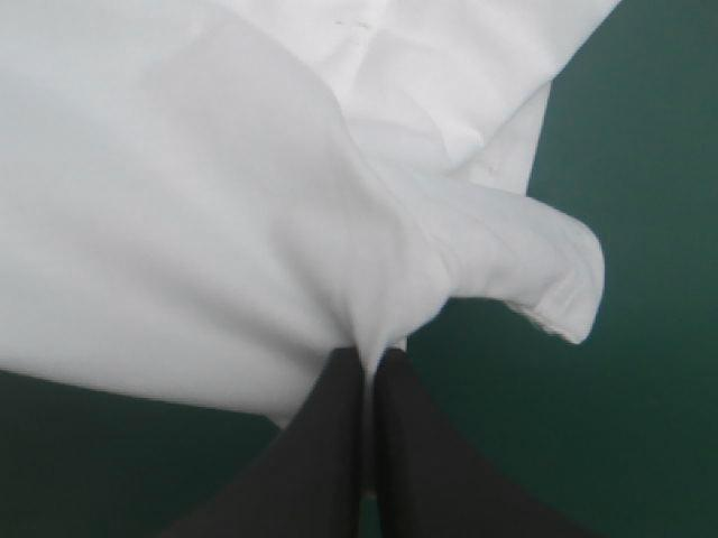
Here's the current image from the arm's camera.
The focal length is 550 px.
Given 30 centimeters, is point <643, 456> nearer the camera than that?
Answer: Yes
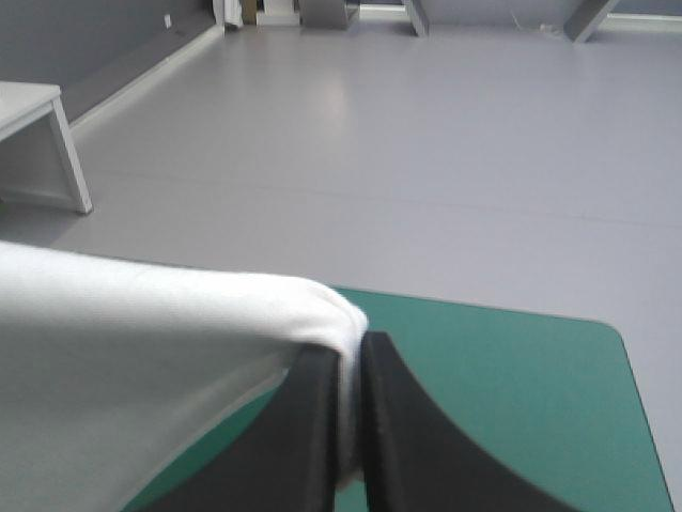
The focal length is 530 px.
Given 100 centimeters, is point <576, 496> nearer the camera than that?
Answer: Yes
